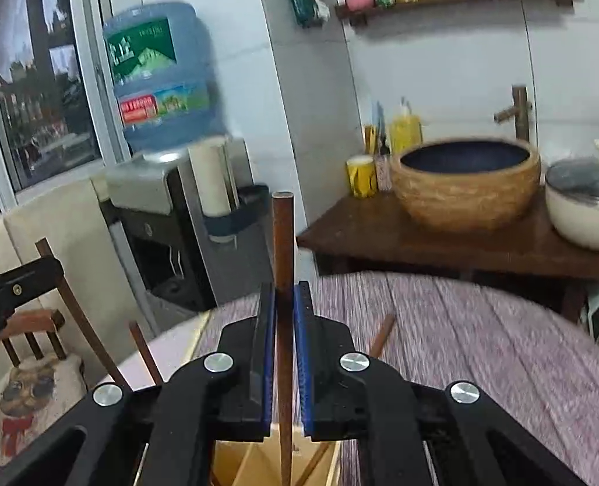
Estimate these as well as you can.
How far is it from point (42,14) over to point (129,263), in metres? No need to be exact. About 0.85 metres.
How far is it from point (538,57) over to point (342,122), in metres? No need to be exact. About 0.65 metres.
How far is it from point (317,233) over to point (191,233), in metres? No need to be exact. About 0.31 metres.
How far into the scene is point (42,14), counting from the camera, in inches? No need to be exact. About 28 inches.
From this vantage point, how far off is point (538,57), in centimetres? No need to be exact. About 74 centimetres.
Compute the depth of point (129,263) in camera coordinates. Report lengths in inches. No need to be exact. About 41 inches.
